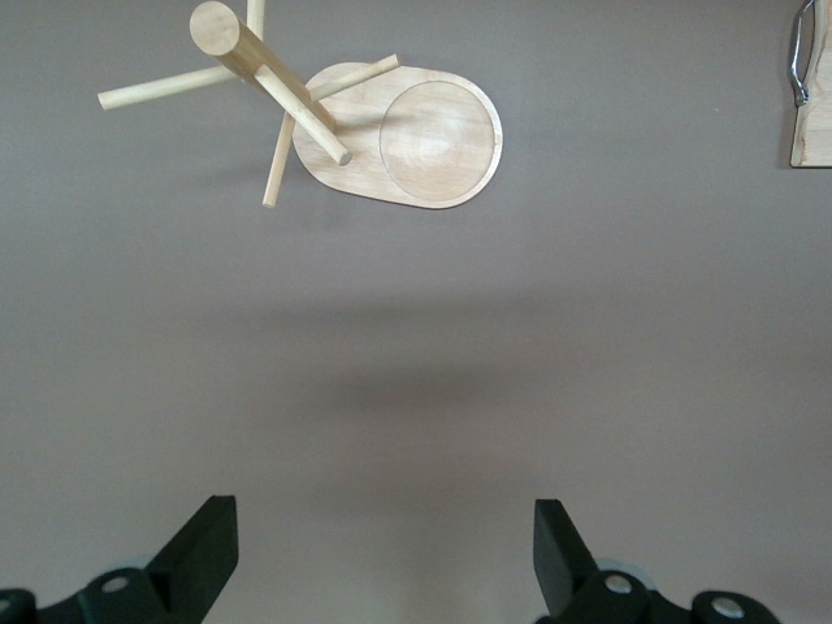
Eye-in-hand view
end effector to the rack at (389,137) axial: 37 cm
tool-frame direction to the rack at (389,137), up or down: up
